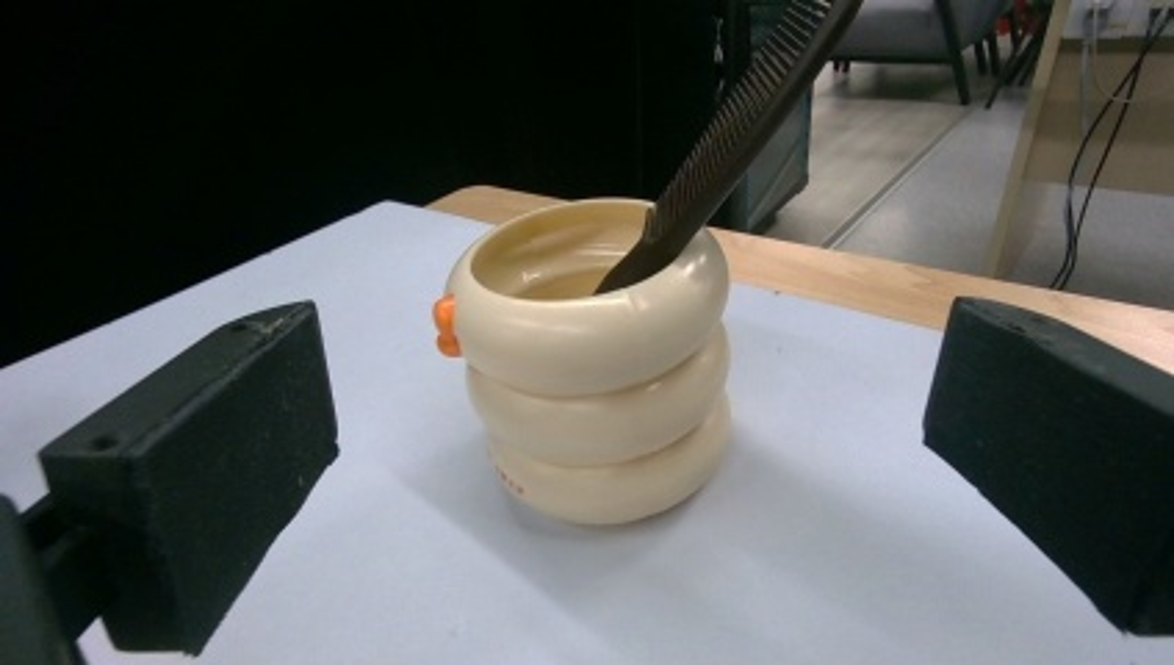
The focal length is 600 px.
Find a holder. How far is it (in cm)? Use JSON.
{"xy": [602, 375], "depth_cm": 18.7}
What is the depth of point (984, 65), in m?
3.139
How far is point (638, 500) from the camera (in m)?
0.220
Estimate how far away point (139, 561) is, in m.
0.058
